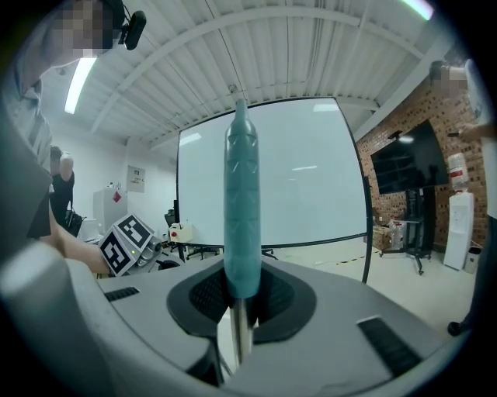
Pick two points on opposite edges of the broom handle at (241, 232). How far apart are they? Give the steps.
True size: about 2.2 cm
Opposite edges: (224, 232), (259, 232)
Size in pixels = 259 - 224 = 35 px
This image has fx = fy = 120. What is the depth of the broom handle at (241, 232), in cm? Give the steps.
Distance = focal length * true size / size in pixels = 120 * 2.2 / 35 = 7.5 cm
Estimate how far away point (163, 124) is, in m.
1.745
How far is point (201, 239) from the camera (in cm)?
67.8
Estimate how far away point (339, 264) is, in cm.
129.3
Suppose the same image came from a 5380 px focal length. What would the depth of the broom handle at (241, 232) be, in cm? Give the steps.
Distance = focal length * true size / size in pixels = 5380 * 2.2 / 35 = 338.2 cm
